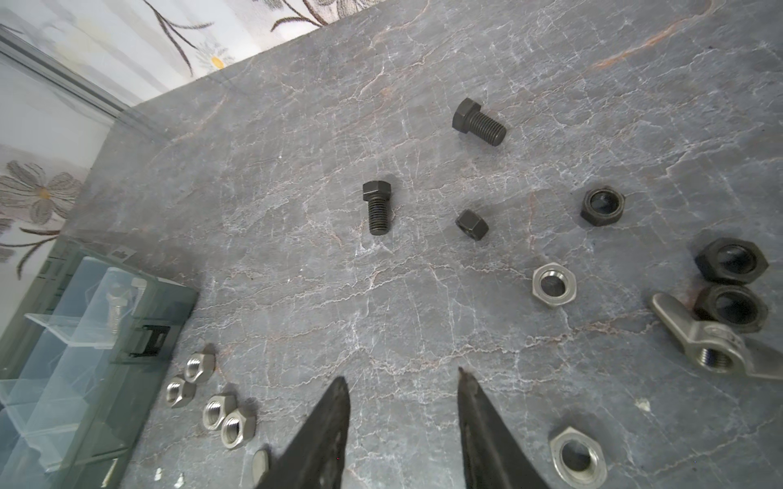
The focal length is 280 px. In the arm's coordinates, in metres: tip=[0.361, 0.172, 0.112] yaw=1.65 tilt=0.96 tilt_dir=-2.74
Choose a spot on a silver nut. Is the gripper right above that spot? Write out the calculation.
Silver nut: at (577, 454)
Spot straight below the gripper: (462, 379)
Offset right in the image ≈ 0.057 m
Offset up in the image ≈ -0.034 m
Image right, in the arm's axes = (cos(yaw), sin(yaw)) = (cos(1.65), sin(1.65)) = (-0.079, 0.997)
Image up, in the arm's axes = (-sin(yaw), cos(yaw)) = (-0.997, -0.079)
Move = offset right × image right + offset up × image up = 0.057 × (-0.079, 0.997) + (-0.034) × (-0.997, -0.079) = (0.029, 0.060) m
Target = tip + move = (0.361, 0.172) + (0.029, 0.060) = (0.390, 0.232) m
Distance to move = √(0.029² + 0.060²) = 0.067 m
Lined up (within 0.02 m)? 0.067 ≥ 0.02, so no
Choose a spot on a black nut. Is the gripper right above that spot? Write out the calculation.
Black nut: at (730, 270)
Spot straight below the gripper: (462, 379)
Offset right in the image ≈ 0.143 m
Offset up in the image ≈ 0.048 m
Image right, in the arm's axes = (cos(yaw), sin(yaw)) = (cos(1.65), sin(1.65)) = (-0.079, 0.997)
Image up, in the arm's axes = (-sin(yaw), cos(yaw)) = (-0.997, -0.079)
Move = offset right × image right + offset up × image up = 0.143 × (-0.079, 0.997) + 0.048 × (-0.997, -0.079) = (-0.059, 0.139) m
Target = tip + move = (0.361, 0.172) + (-0.059, 0.139) = (0.302, 0.311) m
Distance to move = √((-0.059)² + 0.139²) = 0.151 m
Lined up (within 0.02 m)? 0.151 ≥ 0.02, so no
